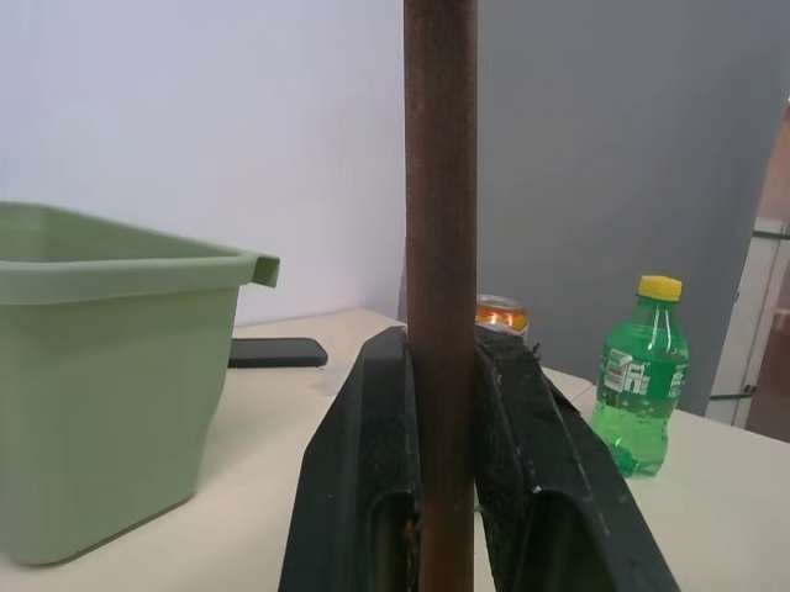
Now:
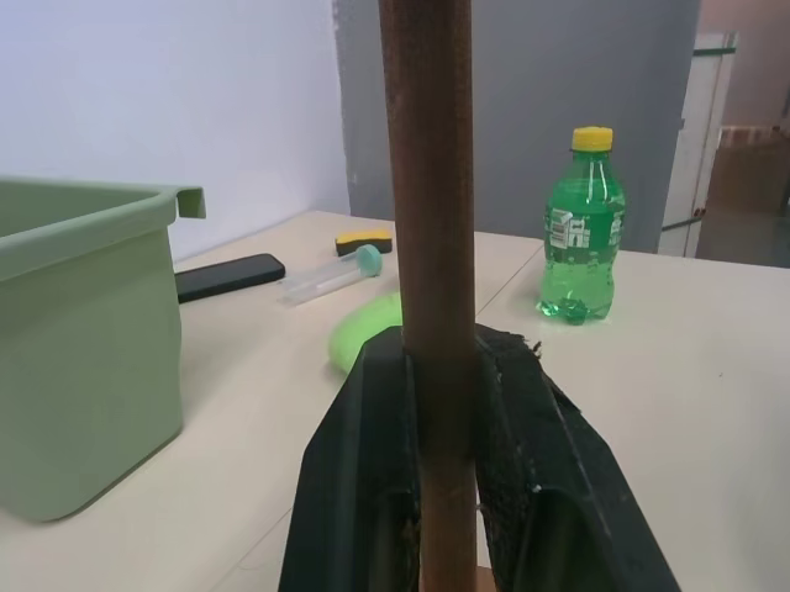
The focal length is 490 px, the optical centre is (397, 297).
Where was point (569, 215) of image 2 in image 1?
[629, 358]
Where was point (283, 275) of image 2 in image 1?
[324, 363]
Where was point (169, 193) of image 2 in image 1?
[251, 256]
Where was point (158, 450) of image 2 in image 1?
[162, 513]
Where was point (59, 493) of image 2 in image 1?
[52, 536]
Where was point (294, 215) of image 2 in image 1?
[343, 309]
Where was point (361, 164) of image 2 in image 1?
hidden
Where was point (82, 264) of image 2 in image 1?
[155, 303]
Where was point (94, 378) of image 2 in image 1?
[128, 418]
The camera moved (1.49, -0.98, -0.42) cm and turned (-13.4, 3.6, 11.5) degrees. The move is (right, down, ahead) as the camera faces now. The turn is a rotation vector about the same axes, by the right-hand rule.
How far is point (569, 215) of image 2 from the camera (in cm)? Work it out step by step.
In image 1: (629, 358)
Lens distortion: small
Corrected for the turn = (629, 358) rotated by (13.4, -3.6, -11.5) degrees = (590, 200)
Parallax in x = 590 - 569 = 21 px
Pixels from centre = 590 - 397 = 193 px
Depth = (focal length * move right - pixels from centre * move ahead) / parallax = (490 * 1.49 - 193 * (-0.42)) / 21 = (730.1 - (-81.06)) / 21 = 811.16 / 21 = 38.6 cm
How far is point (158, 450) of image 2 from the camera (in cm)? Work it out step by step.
In image 1: (162, 513)
Lens distortion: small
Corrected for the turn = (162, 513) rotated by (13.4, -3.6, -11.5) degrees = (179, 434)
Parallax in x = 179 - 158 = 21 px
Pixels from centre = 179 - 397 = -218 px
Depth = (focal length * move right - pixels from centre * move ahead) / parallax = (490 * 1.49 - (-218) * (-0.42)) / 21 = (730.1 - 91.56) / 21 = 638.54 / 21 = 30.4 cm
